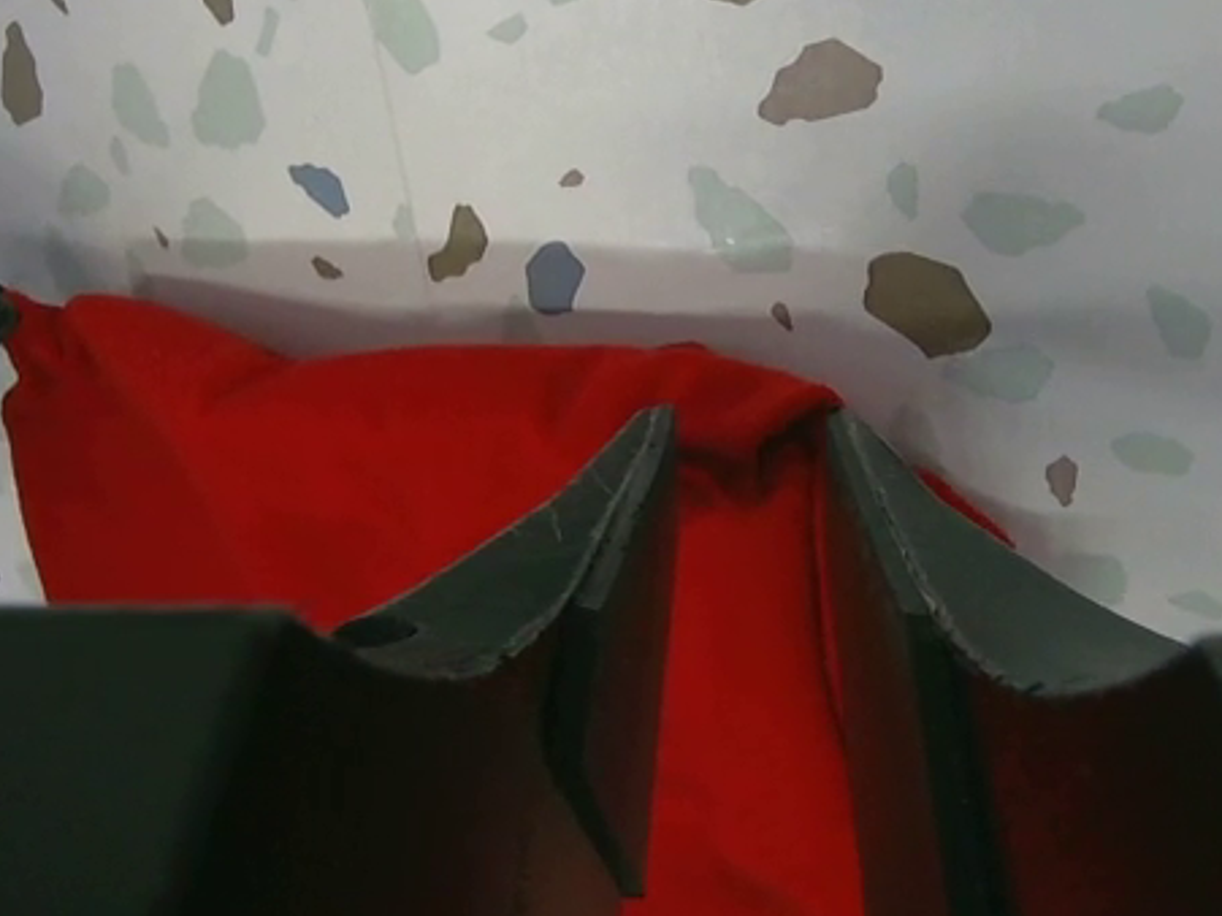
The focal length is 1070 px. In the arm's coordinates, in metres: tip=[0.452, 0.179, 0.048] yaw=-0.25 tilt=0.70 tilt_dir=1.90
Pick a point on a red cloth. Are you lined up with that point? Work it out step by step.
Red cloth: pixel (196, 467)
Going straight down, the gripper lands at: (814, 375)
Gap right in the image ~ -0.134 m
Gap up in the image ~ -0.037 m
Image right, in the arm's axes = (cos(yaw), sin(yaw)) = (cos(-0.25), sin(-0.25)) = (0.969, -0.247)
Image up, in the arm's axes = (-sin(yaw), cos(yaw)) = (0.247, 0.969)
Move = gap right * image right + gap up * image up = -0.134 * (0.969, -0.247) + (-0.037) * (0.247, 0.969) = (-0.139, -0.003) m
New position = tip + move = (0.452, 0.179) + (-0.139, -0.003) = (0.313, 0.176) m
Length of the move = sqrt((-0.139)**2 + (-0.003)**2) = 0.139 m
Lined up (within 0.02 m)? 0.139 >= 0.02, so no
